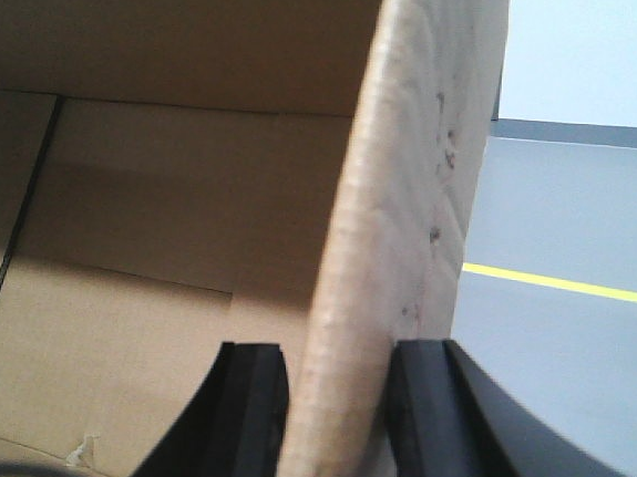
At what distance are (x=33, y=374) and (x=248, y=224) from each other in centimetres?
18.4

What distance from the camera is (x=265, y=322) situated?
34.3 cm

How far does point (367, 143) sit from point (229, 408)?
52 mm

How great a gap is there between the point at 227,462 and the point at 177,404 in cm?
28.3

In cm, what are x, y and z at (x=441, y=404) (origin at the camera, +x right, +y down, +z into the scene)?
(2.0, 2.8, 9.1)

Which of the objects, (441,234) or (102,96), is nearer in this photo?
(441,234)

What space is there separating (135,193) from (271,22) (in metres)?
0.194

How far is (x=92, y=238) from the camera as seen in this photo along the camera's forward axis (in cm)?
40.4

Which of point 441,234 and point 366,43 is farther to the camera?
point 366,43

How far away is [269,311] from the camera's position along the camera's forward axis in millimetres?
345

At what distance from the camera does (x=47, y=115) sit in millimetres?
436

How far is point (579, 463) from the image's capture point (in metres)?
0.071

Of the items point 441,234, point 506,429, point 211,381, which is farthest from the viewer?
point 441,234

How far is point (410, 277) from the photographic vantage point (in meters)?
0.128

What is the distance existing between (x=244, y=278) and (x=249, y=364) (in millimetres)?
253

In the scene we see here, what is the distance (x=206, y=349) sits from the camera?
35.2 cm

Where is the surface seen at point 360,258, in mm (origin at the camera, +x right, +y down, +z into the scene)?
(7, 3, 94)

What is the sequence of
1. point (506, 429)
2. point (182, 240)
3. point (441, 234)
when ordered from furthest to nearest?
1. point (182, 240)
2. point (441, 234)
3. point (506, 429)

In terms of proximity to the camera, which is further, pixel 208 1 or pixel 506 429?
pixel 208 1

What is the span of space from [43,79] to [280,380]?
1.243 feet

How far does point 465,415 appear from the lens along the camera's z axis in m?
0.088

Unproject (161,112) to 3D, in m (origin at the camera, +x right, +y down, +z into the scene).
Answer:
(-0.117, -0.094, 0.407)

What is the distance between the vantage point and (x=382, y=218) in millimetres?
99
